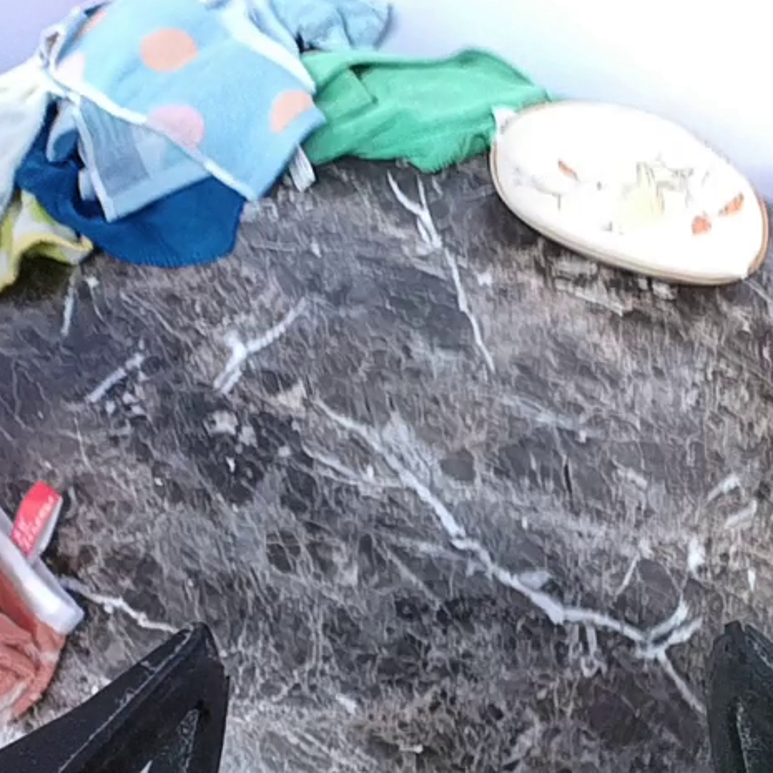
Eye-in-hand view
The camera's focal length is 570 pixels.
If a hand at the photo's centre reaches for the light blue towel seen at column 177, row 65, does it go left or right?

Left.

Left or right: which direction should I push the light blue towel seen at column 177, row 65 to close its gap with the photo's centre line?

Right.

